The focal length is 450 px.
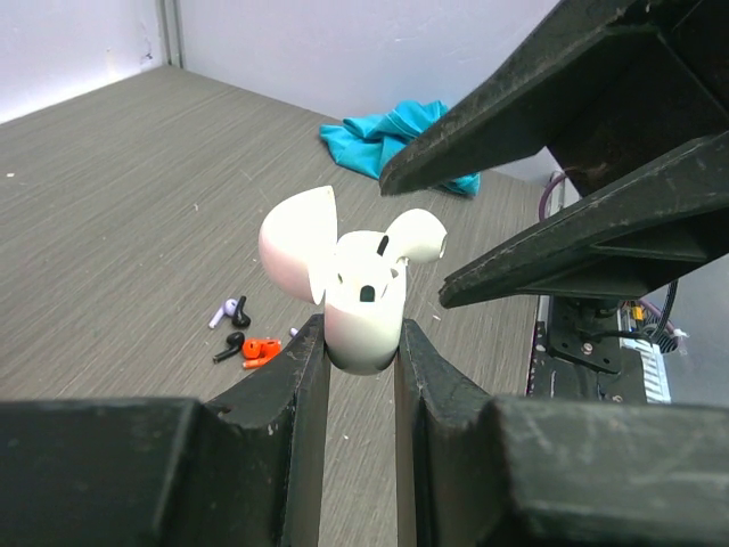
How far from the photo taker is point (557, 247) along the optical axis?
10.8cm

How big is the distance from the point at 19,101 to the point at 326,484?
25.89 inches

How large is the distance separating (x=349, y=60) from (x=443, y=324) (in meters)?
0.51

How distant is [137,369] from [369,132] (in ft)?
1.46

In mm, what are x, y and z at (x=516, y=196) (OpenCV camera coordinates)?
(221, -114, 648)

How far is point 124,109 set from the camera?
2.140ft

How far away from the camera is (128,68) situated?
0.75 m

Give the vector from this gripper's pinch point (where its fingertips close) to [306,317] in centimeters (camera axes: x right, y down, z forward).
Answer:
(-5.1, 2.2, 26.7)

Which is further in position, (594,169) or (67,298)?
(67,298)

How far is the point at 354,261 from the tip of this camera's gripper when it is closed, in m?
0.04

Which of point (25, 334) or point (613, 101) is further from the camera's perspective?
point (25, 334)

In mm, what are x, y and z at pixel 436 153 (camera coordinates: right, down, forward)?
(20, -34, 124)

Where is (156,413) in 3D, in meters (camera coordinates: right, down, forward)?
(-0.016, 0.011, 0.034)

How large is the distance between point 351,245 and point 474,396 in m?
0.05

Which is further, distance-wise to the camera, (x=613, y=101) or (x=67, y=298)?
(x=67, y=298)

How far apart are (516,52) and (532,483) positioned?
0.380 ft

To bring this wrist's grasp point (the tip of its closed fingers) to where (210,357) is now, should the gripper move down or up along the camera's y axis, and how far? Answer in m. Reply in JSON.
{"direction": "down", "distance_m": 0.051}

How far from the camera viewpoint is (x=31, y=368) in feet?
1.10

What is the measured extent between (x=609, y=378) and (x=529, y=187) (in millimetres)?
348

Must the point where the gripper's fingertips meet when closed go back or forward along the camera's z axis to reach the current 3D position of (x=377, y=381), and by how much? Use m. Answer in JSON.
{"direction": "forward", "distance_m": 0.227}

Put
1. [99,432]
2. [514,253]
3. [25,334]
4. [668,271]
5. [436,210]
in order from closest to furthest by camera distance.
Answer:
[99,432]
[514,253]
[668,271]
[25,334]
[436,210]

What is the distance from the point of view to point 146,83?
72.9 cm

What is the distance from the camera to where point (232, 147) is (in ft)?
2.03

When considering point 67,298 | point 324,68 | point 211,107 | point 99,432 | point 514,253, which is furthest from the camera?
point 324,68

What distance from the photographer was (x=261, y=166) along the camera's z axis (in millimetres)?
597

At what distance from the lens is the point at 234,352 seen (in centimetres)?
37.1

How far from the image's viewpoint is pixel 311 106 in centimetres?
80.3
